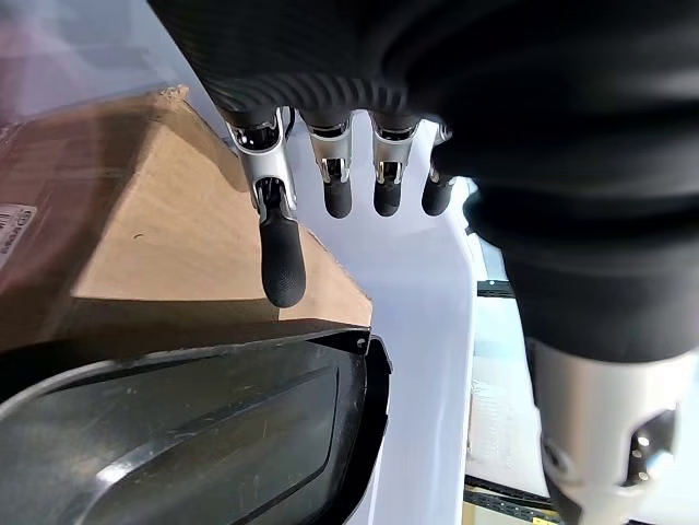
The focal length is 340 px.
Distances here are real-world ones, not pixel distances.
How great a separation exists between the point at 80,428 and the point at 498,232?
0.147m

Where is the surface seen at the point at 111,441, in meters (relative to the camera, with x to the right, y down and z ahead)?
(-0.093, 0.060, 0.129)

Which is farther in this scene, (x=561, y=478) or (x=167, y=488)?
(x=167, y=488)

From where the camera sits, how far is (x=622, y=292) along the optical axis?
0.057 meters

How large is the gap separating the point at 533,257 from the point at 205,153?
15.3 cm

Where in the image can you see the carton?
(165, 234)

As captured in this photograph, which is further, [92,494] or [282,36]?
[92,494]

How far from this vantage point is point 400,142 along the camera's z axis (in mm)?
149

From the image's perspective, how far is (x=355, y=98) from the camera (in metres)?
0.078

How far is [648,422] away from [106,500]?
6.97 inches

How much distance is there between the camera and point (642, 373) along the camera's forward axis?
0.062m

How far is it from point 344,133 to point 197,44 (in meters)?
0.075

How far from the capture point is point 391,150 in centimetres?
15.3

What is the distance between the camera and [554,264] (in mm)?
60

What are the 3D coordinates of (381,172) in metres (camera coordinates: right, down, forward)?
(0.012, -0.054, 0.167)

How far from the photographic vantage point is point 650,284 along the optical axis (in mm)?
55

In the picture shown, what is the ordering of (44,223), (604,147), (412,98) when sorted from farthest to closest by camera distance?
(44,223) → (412,98) → (604,147)

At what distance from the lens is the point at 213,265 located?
0.551ft
